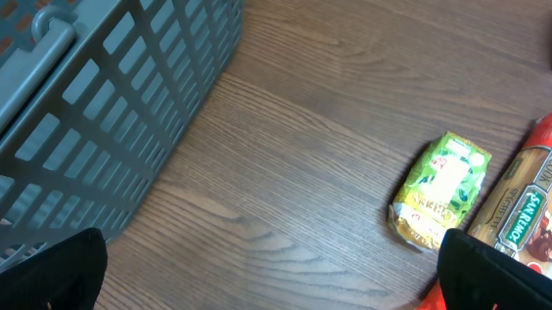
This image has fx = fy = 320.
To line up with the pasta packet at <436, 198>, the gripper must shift right.
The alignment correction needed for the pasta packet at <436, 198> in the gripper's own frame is 18.8cm to the right and 14.4cm down.
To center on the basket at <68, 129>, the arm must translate left.
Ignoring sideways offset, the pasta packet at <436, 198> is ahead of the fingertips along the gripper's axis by 21.2cm.
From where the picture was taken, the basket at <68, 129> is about 18.5cm away.
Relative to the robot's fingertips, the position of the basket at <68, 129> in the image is higher.
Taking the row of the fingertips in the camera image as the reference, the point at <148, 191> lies above it.
